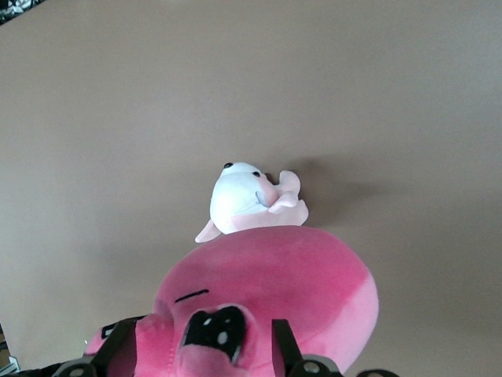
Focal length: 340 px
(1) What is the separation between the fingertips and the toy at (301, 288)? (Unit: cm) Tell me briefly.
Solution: Looks like 5.4 cm.
